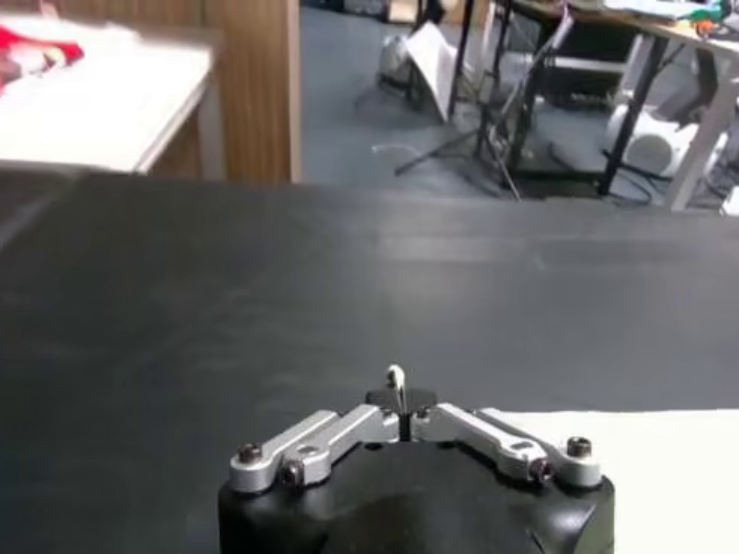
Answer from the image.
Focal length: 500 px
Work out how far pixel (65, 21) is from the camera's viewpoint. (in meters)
0.768 m from the camera.
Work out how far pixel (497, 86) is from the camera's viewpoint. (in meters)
1.992 m from the camera.
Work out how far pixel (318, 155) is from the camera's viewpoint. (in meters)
2.427 m from the camera.
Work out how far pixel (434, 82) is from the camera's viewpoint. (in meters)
2.870 m from the camera.
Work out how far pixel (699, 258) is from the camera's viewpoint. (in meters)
0.377 m from the camera.
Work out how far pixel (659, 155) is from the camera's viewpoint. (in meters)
2.464 m from the camera.
